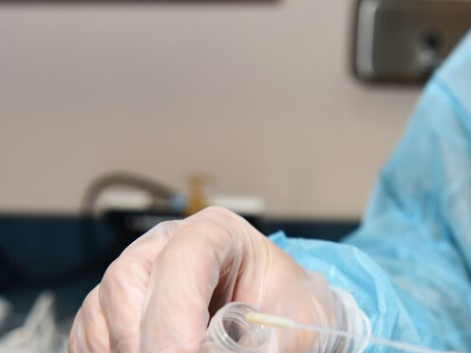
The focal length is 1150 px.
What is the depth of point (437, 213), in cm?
60.8
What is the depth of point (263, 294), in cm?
45.4
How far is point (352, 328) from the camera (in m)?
0.48
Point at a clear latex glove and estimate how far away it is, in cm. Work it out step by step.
Position in the image: (180, 306)
Endpoints: (73, 322), (363, 313)
Apparent span = sqrt((363 - 73)**2 + (322 - 313)**2) = 290 px
Physical span ~ 11.0 cm
Depth = focal length * physical span / apparent span = 1150 * 11.0 / 290 = 43.6 cm
